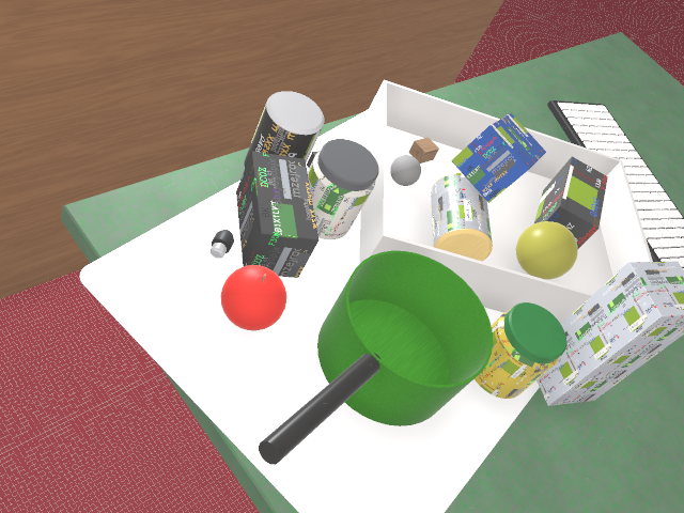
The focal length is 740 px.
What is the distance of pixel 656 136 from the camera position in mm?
1404

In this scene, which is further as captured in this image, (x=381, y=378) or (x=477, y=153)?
(x=477, y=153)

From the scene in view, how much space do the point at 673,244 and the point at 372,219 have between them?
54.3cm

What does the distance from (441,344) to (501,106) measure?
550 mm

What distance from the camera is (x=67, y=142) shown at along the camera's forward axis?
1184 mm

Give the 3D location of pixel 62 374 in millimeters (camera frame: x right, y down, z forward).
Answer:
(-520, 220, 1358)

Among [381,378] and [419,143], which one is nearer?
[381,378]

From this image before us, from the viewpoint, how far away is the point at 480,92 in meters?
1.275

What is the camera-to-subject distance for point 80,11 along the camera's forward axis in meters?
0.997

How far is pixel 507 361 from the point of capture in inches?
32.64

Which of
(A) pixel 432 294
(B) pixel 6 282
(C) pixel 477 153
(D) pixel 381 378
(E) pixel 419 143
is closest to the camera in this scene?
(D) pixel 381 378

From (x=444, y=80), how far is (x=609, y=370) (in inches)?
49.33

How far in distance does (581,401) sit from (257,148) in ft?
1.666

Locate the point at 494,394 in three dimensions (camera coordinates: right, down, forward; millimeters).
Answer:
(177, 162, 870)

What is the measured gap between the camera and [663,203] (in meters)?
1.237

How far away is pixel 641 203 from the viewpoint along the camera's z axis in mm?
1215

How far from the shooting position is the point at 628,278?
2.591 ft
